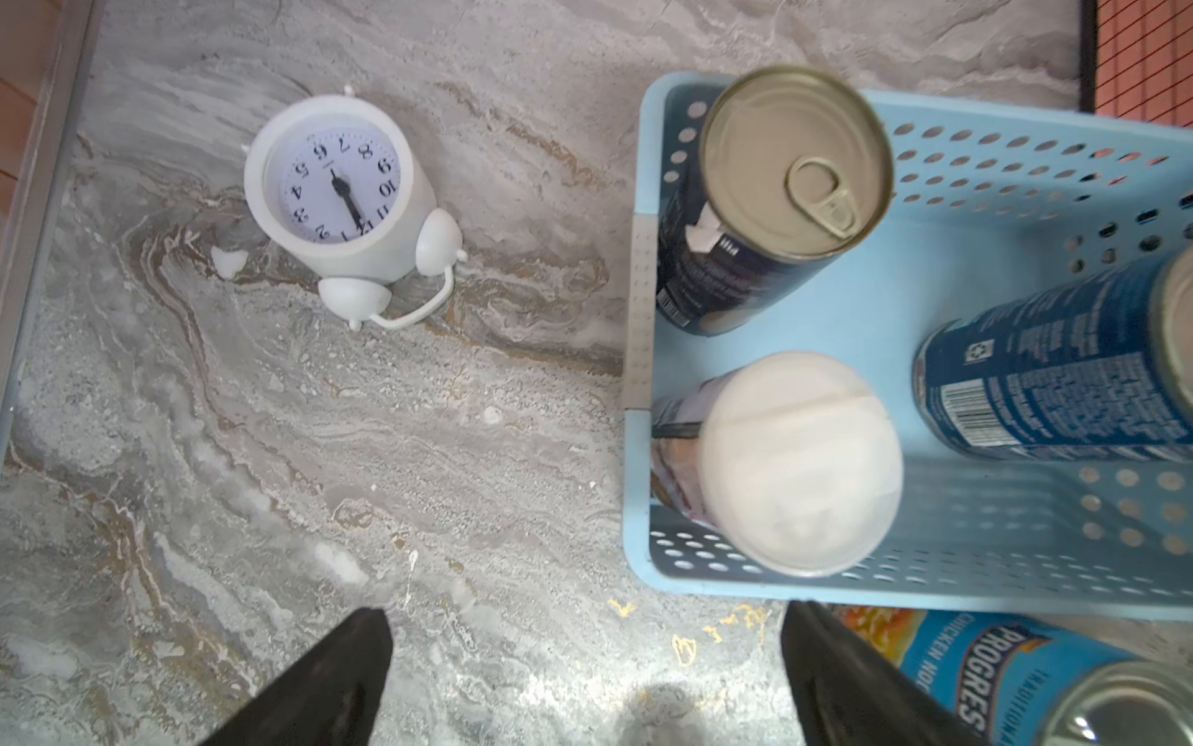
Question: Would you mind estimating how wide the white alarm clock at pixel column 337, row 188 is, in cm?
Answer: 7.6 cm

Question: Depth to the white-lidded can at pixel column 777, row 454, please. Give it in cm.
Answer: 12.9 cm

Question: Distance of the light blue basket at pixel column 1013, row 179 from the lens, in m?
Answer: 0.227 m

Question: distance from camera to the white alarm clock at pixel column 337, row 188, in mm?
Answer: 224 mm

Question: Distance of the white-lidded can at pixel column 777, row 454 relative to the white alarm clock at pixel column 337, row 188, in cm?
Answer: 24.4 cm

